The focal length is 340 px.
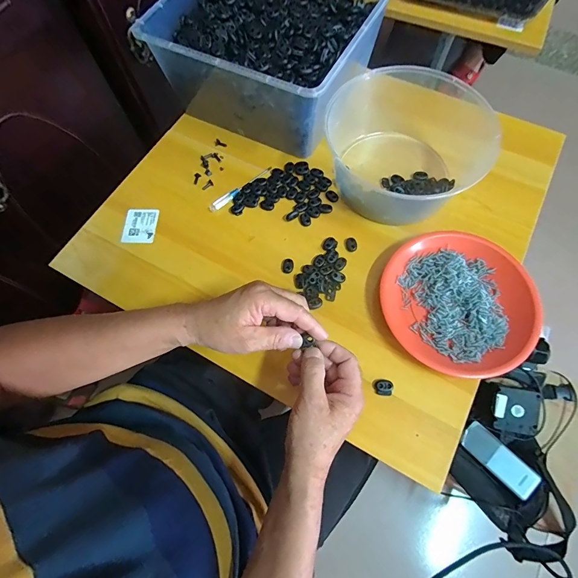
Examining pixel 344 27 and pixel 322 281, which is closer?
pixel 322 281

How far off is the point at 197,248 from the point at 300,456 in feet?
1.066

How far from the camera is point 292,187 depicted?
0.545m

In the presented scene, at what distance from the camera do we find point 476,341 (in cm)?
43.7

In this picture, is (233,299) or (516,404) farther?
(516,404)

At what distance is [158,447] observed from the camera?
37.4 centimetres

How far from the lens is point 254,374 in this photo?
43.8 centimetres

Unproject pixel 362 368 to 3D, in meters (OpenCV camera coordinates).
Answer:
(0.095, 0.102, 0.442)

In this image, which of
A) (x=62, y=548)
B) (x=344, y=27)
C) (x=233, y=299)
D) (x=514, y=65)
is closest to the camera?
(x=62, y=548)

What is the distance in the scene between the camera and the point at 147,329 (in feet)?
1.147

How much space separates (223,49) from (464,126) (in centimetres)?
38.5

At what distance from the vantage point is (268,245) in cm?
50.9

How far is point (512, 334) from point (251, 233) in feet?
1.234

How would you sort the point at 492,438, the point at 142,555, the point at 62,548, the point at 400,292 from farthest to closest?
the point at 492,438 > the point at 400,292 > the point at 142,555 > the point at 62,548

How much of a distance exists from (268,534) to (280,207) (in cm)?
41.3

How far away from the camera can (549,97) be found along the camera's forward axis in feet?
5.031

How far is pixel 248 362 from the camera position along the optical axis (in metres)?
0.444

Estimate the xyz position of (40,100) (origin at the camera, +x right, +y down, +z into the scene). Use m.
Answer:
(-0.379, -0.288, 0.526)

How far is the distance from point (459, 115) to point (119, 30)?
0.575m

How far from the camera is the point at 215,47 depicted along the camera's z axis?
50.7 centimetres

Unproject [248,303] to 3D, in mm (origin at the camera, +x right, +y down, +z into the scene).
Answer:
(-40, 15, 342)

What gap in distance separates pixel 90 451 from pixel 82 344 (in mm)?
102

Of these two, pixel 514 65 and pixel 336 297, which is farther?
pixel 514 65
